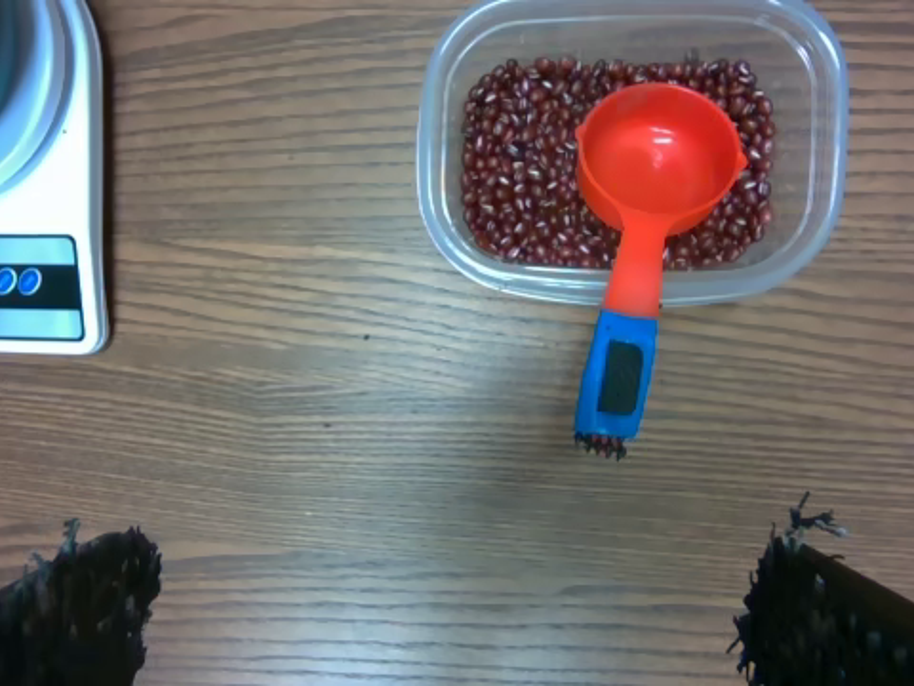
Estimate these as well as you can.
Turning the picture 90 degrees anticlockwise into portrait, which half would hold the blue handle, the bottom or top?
top

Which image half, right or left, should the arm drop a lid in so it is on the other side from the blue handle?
left

